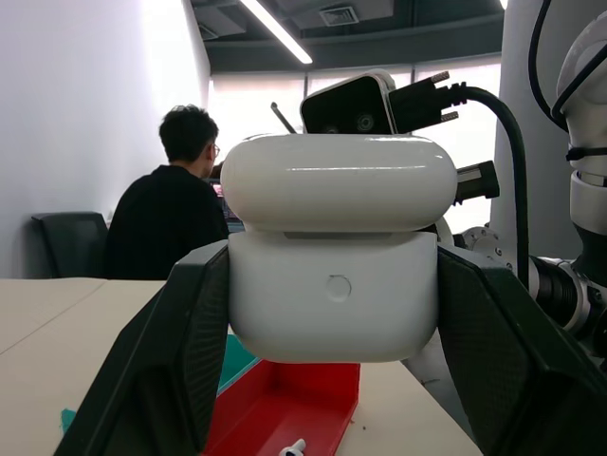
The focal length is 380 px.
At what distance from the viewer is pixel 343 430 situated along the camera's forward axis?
11.00 inches

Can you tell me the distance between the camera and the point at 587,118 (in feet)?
0.865

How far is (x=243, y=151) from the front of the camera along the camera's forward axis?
8.3 cm

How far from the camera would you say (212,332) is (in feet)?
0.254

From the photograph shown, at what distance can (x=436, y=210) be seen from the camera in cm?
8.0

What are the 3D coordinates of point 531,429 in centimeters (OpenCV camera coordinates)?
(3.9, 3.4, 6.3)

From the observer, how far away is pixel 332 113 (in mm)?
189

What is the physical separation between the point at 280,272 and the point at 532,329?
5.1 cm

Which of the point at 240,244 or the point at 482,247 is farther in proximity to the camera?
the point at 482,247

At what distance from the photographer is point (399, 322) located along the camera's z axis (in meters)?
0.084

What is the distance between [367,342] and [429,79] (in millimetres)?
137

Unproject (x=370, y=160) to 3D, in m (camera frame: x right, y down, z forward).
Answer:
(0.014, -0.015, 0.079)

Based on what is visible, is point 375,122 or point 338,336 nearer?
point 338,336

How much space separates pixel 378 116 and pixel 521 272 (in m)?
0.145

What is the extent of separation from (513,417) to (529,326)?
1.6cm

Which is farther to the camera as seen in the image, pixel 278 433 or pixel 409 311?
pixel 278 433

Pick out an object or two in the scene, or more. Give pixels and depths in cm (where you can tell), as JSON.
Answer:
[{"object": "person", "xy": [166, 218]}, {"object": "white case", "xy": [331, 295], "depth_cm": 8.6}]

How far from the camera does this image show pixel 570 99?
271 millimetres
